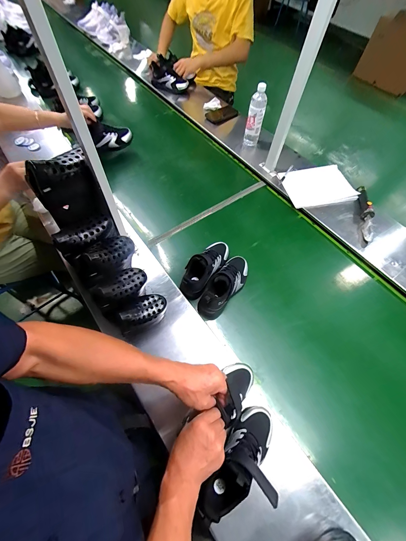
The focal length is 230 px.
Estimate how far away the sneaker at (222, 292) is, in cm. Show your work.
Edges: (245, 259), (199, 315)
True span across the view ≈ 21.0 cm
Span in the image = √((245 - 199)² + (315 - 259)²) = 72 px
Distance = focal length · true span / span in the image = 230 · 21.0 / 72 = 67.1 cm
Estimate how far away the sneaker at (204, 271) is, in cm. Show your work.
Edges: (223, 242), (184, 295)
True span across the view ≈ 20.1 cm
Span in the image = √((223 - 184)² + (295 - 242)²) = 66 px
Distance = focal length · true span / span in the image = 230 · 20.1 / 66 = 70.0 cm
